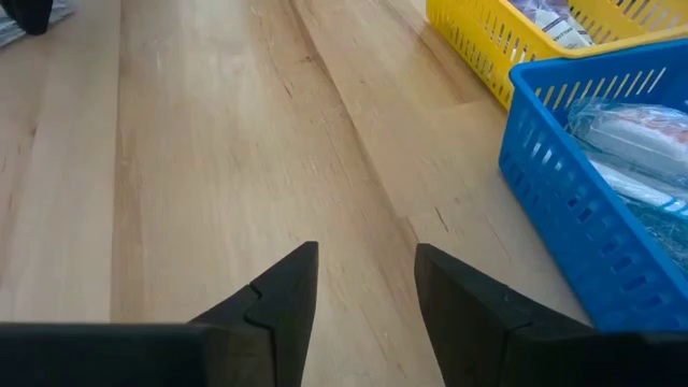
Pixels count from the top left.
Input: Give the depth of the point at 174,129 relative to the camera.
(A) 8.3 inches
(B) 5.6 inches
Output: (A)
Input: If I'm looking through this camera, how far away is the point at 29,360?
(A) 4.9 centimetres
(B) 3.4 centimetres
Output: (B)
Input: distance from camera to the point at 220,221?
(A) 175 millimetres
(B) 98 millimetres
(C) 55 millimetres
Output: (A)
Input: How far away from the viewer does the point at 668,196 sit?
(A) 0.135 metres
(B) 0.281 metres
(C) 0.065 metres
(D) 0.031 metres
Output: (A)
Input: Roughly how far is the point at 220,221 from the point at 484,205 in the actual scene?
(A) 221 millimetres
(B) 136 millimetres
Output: (B)
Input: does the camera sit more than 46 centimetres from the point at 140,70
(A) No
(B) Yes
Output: (A)
